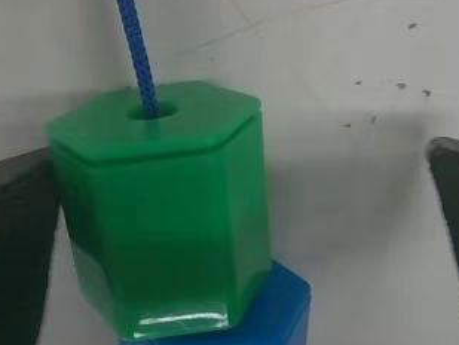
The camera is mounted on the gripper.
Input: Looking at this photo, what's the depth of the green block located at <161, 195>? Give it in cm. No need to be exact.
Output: 8 centimeters
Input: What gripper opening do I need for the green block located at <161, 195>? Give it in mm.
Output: 31 millimeters
